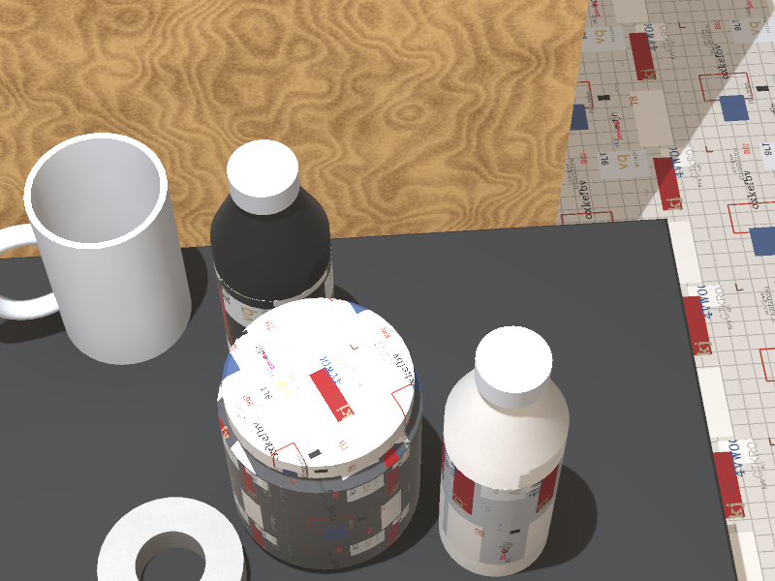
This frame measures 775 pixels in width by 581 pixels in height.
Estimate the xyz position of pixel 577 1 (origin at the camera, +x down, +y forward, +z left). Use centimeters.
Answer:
(-20.0, 113.0, -13.2)

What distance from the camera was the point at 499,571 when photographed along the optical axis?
0.750 metres

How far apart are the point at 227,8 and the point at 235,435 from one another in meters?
0.497

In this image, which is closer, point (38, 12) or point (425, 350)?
point (425, 350)

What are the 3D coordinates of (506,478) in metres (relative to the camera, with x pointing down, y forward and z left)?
(0.077, 0.667, -0.048)

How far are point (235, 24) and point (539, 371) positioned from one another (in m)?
0.562

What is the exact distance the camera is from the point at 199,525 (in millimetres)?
748

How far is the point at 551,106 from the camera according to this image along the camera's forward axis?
1.226 metres

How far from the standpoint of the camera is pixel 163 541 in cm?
75.4

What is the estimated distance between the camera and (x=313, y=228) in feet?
2.337

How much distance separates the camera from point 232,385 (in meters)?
0.686

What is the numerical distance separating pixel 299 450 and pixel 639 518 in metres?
0.189

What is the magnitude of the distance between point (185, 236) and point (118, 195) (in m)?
0.540

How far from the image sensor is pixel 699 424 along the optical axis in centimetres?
79.6

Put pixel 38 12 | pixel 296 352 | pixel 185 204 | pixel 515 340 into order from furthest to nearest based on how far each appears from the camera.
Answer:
pixel 185 204 > pixel 38 12 > pixel 296 352 > pixel 515 340

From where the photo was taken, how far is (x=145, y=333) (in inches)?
31.37

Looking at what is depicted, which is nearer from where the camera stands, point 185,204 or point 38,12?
point 38,12
